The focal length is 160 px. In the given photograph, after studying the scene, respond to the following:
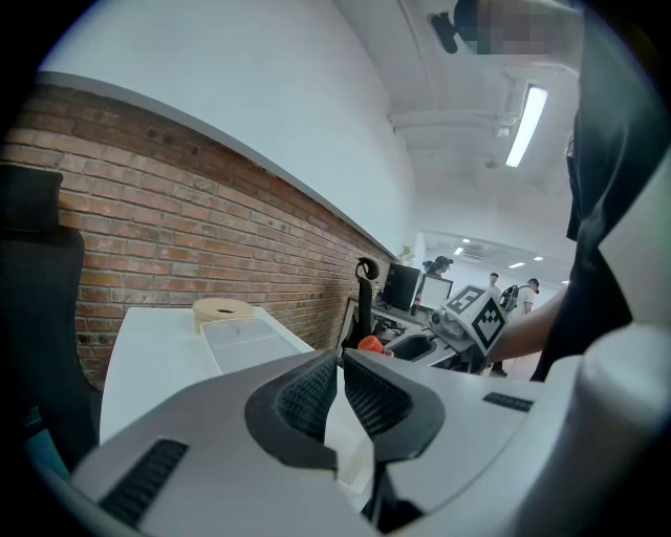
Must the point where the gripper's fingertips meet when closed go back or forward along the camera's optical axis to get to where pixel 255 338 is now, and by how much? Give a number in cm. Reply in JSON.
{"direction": "forward", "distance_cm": 26.8}

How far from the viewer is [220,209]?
0.57 metres

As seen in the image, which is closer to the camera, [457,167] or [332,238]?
[332,238]

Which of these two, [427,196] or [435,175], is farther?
[427,196]

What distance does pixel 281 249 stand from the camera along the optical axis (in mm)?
886

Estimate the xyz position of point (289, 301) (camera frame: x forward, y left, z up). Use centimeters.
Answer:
(102.6, 32.9, -21.2)

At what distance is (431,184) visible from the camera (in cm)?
273.0

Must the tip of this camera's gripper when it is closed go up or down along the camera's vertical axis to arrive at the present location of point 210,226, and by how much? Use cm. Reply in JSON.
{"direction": "up", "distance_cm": 23.9}

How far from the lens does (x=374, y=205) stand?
4.887ft

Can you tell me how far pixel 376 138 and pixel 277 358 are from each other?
70.95 inches

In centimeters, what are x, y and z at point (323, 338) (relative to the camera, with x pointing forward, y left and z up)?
(148.6, 15.2, -67.5)

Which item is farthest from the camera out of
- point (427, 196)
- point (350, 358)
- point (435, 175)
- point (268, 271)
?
point (427, 196)

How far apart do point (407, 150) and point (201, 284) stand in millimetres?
3022

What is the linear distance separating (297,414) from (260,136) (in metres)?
0.81

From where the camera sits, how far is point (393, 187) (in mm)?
1832

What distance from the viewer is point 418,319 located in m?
1.43

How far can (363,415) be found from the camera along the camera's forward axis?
74 millimetres

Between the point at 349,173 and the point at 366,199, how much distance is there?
0.34 meters

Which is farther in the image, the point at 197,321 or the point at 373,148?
the point at 373,148

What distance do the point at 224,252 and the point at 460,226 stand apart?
11.100 ft

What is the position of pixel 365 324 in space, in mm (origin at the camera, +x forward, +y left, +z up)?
(1092, -190, -392)

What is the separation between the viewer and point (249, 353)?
30.9cm

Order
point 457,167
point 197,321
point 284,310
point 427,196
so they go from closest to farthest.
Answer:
point 197,321, point 284,310, point 457,167, point 427,196

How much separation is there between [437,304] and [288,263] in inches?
74.99

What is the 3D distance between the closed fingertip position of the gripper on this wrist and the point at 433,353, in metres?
0.16

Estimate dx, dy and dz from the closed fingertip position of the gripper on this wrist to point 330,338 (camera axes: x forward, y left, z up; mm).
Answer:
(1508, 95, -680)

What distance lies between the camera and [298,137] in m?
0.64
